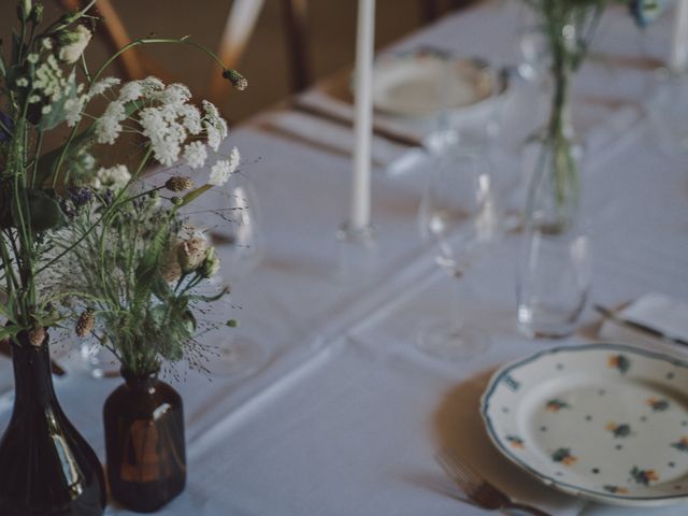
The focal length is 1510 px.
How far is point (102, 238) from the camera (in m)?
1.154
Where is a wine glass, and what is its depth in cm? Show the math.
Position in the image: (457, 243)
Edge pixels: (450, 359), (461, 151)
Apparent size = sqrt((461 - 450)**2 + (359 - 151)**2) = 208 px
Real size ~ 20.7 cm
Distance from the camera = focal length * real size / apparent size = 1510 * 20.7 / 208 = 150.3 cm
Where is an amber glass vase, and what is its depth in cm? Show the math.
Position in the image: (144, 443)
Edge pixels: (142, 376), (147, 512)
Apparent size = sqrt((147 - 142)**2 + (512 - 376)**2) = 136 px
Real size ~ 11.2 cm
Distance from the camera = focal length * real size / apparent size = 1510 * 11.2 / 136 = 124.4 cm
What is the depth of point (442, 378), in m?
1.452
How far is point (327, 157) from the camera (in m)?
1.855
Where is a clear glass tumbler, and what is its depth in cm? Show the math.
Position in the image: (553, 282)
Edge pixels: (543, 337), (562, 231)
Apparent size = sqrt((562 - 543)**2 + (337 - 231)**2) = 108 px
Real size ~ 10.9 cm
Distance from the camera = focal length * real size / apparent size = 1510 * 10.9 / 108 = 152.4 cm
